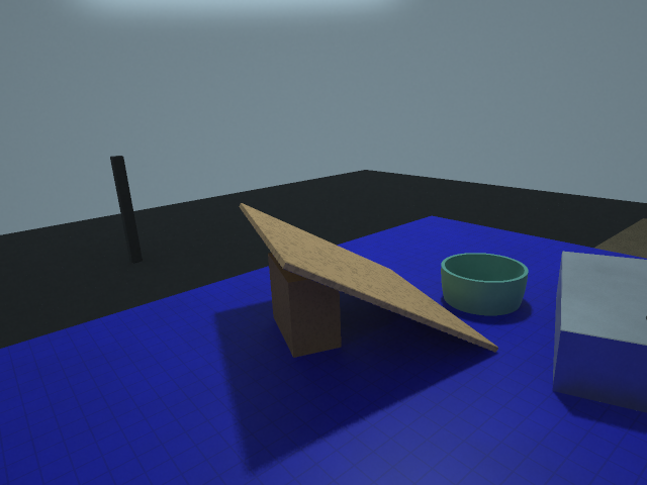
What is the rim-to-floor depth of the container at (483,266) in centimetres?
about 2.7 cm
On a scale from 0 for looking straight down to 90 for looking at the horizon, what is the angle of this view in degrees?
about 72°
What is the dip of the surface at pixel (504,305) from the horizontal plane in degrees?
about 80°
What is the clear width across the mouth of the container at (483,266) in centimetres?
about 6.7 cm
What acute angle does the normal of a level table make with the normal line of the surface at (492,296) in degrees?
about 85°
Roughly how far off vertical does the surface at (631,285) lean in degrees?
about 90°
